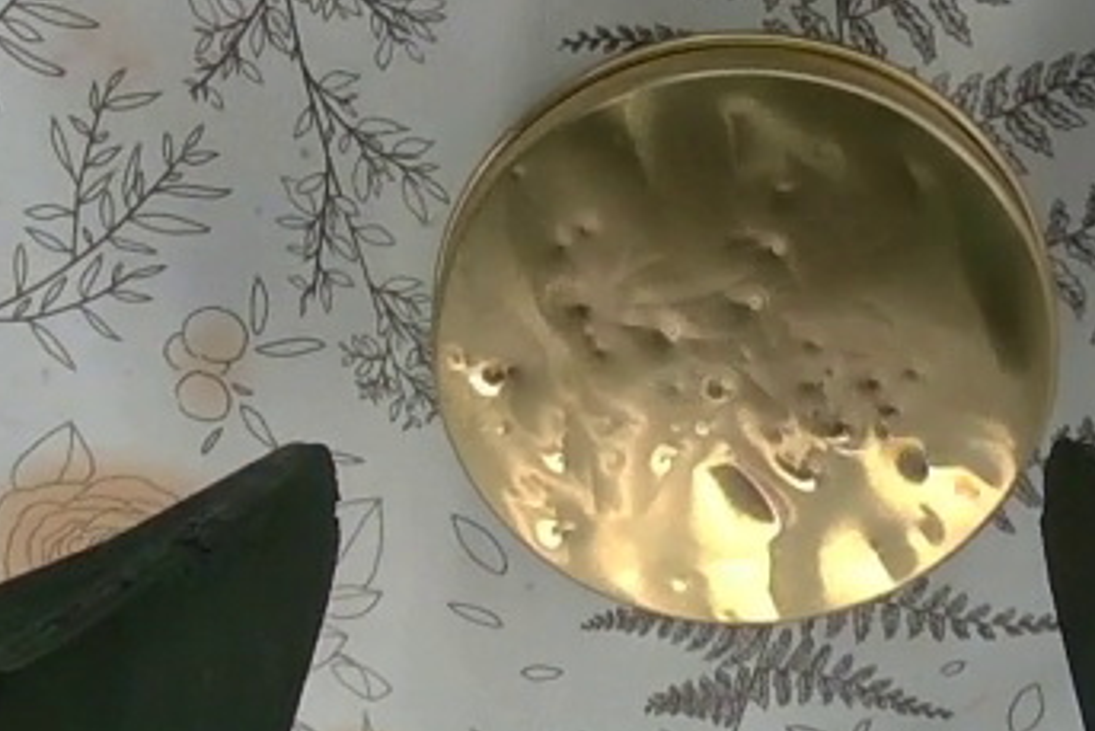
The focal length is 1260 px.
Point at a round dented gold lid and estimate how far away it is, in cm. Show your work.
Position in the image: (745, 333)
Endpoints: (432, 330), (1055, 330)
Span in pixels = 1055 - 432 = 623 px
True span ~ 8.0 cm
Distance from the camera = focal length * true span / span in pixels = 1260 * 8.0 / 623 = 16.2 cm
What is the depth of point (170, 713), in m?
0.10
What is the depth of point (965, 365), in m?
0.16
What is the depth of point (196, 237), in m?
0.17
